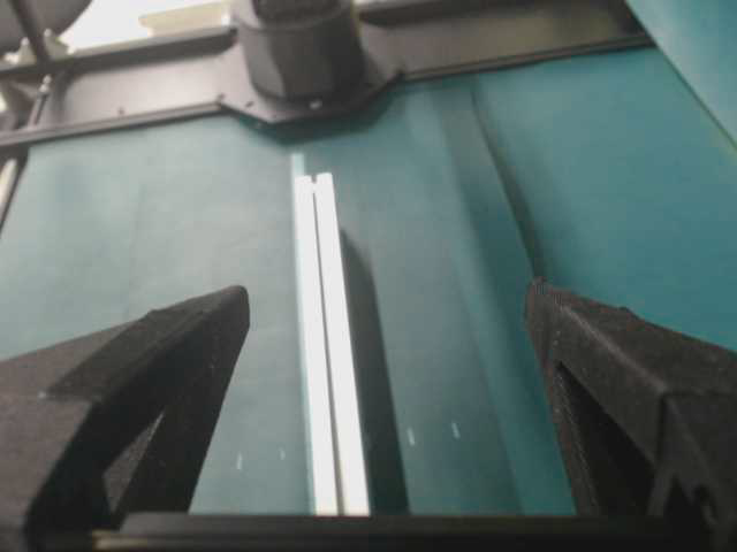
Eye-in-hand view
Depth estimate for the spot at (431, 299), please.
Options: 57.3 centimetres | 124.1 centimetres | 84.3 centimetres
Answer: 57.3 centimetres
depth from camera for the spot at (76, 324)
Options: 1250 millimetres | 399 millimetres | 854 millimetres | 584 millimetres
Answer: 584 millimetres
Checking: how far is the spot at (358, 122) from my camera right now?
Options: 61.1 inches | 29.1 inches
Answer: 29.1 inches
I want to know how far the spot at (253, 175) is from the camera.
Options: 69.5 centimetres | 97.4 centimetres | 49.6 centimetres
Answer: 69.5 centimetres
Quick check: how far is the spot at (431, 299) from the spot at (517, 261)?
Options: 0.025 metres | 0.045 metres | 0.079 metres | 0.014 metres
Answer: 0.079 metres
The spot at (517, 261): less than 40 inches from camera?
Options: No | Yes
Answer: Yes
